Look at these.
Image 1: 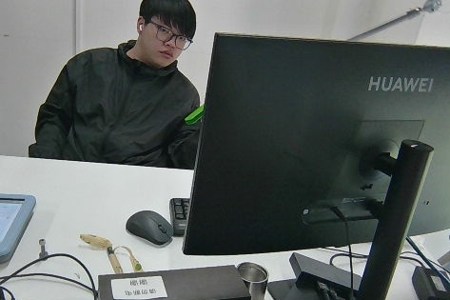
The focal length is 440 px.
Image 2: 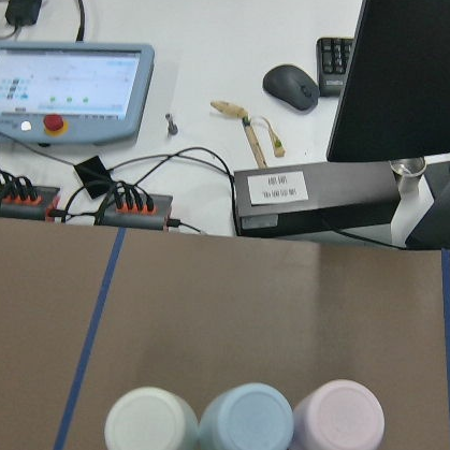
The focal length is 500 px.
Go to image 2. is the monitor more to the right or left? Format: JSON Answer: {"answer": "left"}
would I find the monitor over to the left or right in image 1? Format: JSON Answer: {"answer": "right"}
